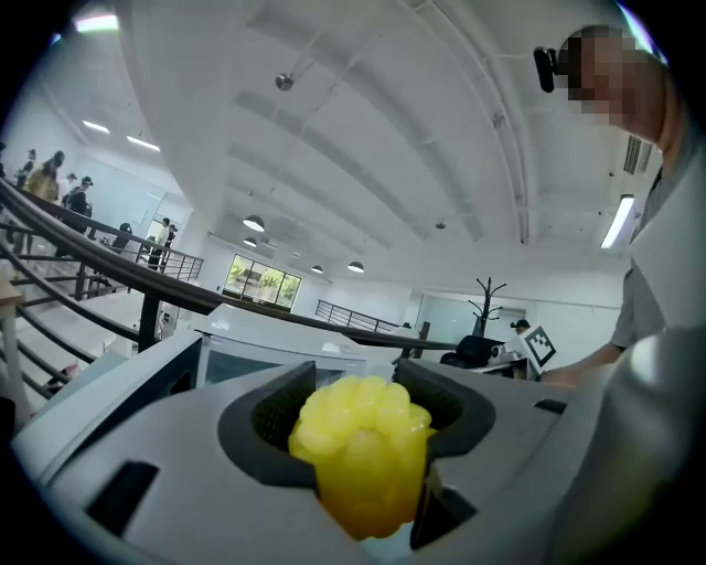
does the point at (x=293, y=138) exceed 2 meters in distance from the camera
Yes
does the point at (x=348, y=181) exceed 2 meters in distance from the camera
Yes
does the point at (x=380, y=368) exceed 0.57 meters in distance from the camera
No
